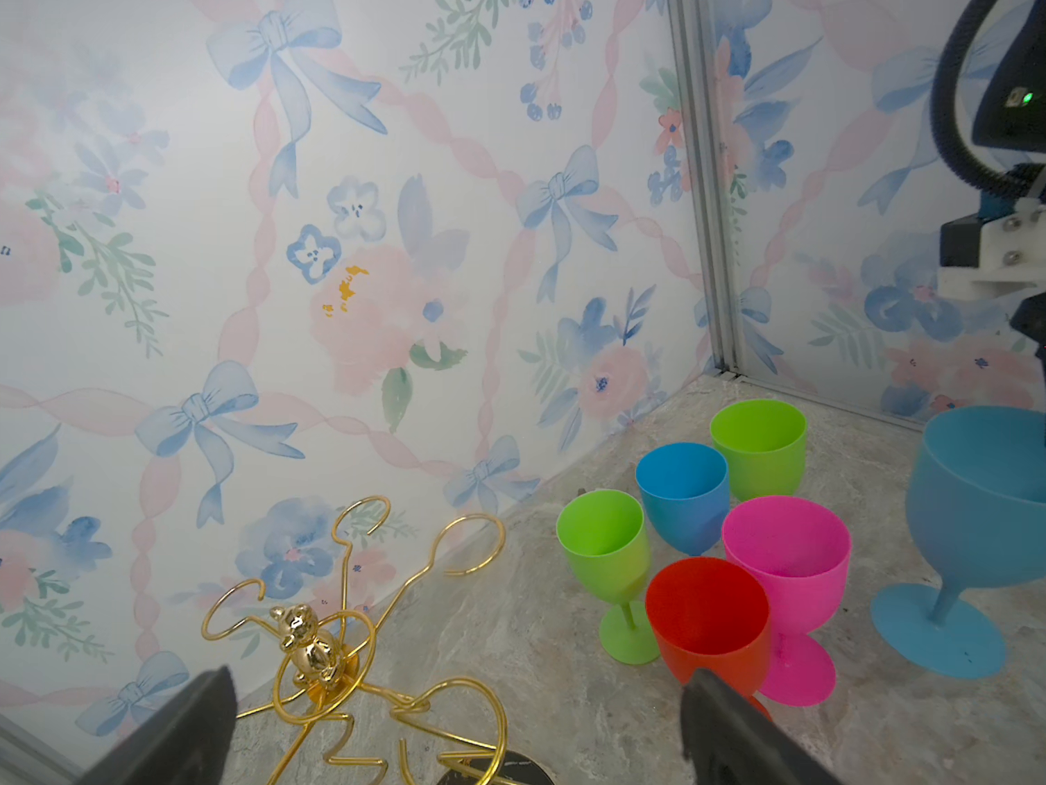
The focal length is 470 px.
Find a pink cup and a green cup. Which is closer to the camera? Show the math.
Pink cup: pixel (783, 536), depth ≈ 40.7 cm
Green cup: pixel (603, 525), depth ≈ 49.0 cm
Compare the depths: 40.7 < 49.0
Closer: pink cup
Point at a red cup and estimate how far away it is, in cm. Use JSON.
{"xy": [709, 614], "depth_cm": 39.3}
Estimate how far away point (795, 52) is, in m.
0.573
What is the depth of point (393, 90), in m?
0.556
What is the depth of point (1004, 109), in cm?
22.0
